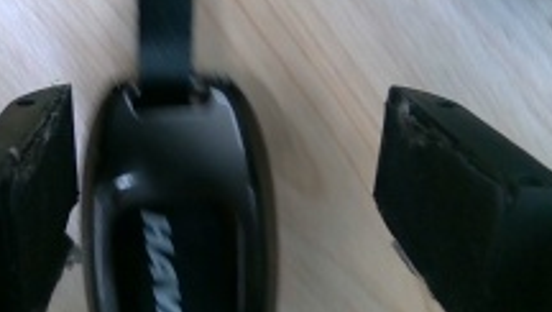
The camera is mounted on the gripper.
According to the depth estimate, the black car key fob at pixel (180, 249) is 11 centimetres from the camera.
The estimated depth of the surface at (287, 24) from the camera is 12 centimetres.
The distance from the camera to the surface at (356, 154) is 13 centimetres.
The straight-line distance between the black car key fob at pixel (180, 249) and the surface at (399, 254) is 5 centimetres.
